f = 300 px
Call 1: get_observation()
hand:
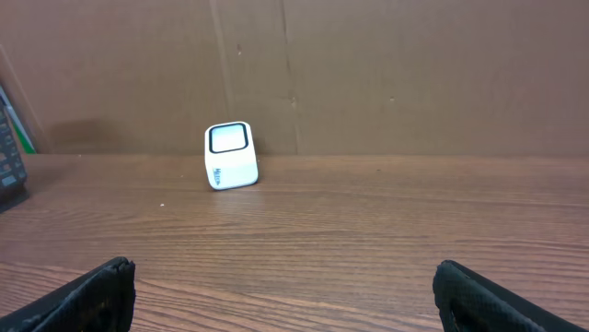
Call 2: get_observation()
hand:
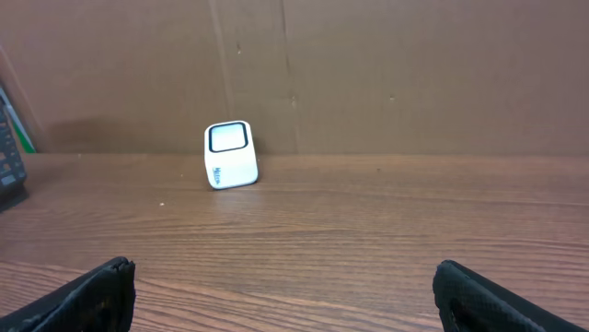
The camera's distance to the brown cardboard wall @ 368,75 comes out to 22 inches.
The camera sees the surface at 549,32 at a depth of 18 inches.
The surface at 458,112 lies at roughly 21 inches from the camera.
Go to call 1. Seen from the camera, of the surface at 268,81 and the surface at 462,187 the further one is the surface at 268,81.
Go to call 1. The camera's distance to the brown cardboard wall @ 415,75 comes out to 21 inches.
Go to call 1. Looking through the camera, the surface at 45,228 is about 19 inches away.
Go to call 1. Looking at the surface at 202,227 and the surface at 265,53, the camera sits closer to the surface at 202,227.
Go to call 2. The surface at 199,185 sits 22 inches from the camera.
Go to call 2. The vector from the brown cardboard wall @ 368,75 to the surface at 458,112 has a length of 7 inches.
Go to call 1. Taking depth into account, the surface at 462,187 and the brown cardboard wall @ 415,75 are 8 inches apart.
